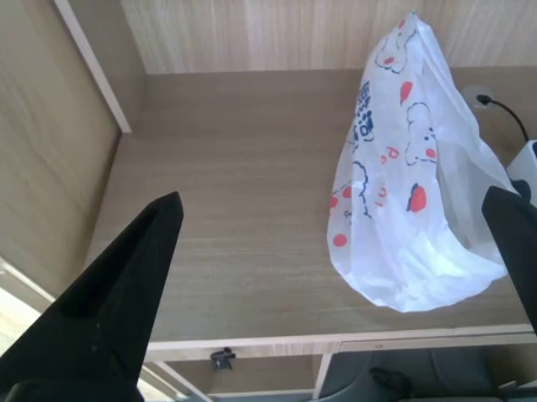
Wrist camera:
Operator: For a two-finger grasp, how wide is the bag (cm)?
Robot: 21.4
